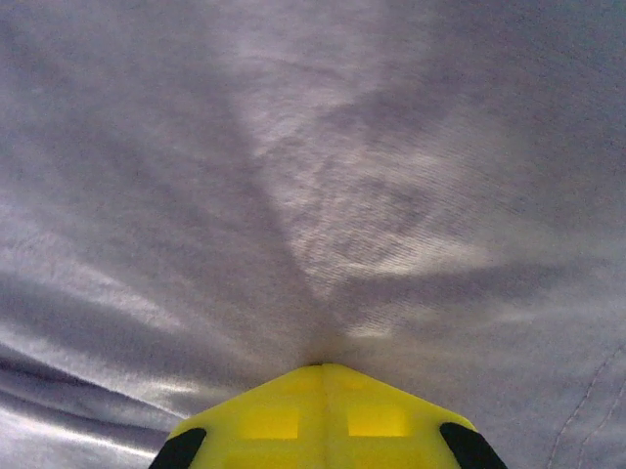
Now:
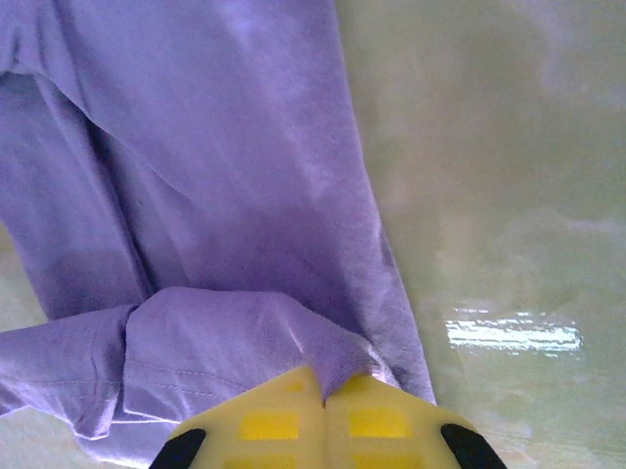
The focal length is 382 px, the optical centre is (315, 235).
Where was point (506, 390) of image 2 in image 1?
out of view
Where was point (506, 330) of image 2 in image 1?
out of view
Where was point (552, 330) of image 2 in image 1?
out of view
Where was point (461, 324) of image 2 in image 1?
out of view
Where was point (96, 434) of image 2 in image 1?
out of view
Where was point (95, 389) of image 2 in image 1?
out of view
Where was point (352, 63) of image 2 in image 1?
out of view
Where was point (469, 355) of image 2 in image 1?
out of view
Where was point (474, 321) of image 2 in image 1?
out of view
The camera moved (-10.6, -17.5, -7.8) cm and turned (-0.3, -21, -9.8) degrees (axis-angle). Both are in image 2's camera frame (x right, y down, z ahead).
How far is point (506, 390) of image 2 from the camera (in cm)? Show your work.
Match in image 1: out of view, so can't triangulate
Estimated depth: about 12.9 cm
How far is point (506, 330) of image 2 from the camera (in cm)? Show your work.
Match in image 1: out of view, so can't triangulate
Estimated depth: about 12.1 cm
